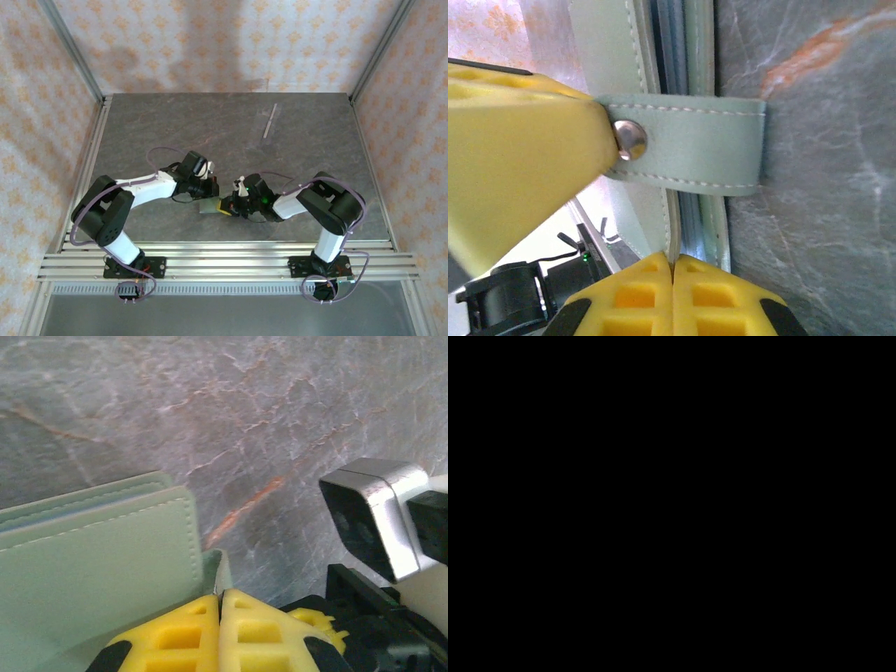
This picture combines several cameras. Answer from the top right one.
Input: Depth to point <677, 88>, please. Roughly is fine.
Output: 3 inches from the camera.
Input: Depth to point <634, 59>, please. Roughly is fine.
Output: 3 inches from the camera.
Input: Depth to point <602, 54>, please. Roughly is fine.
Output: 3 inches from the camera.
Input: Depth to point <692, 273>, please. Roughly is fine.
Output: 3 inches from the camera.
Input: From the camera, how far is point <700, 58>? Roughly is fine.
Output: It's 3 inches away.
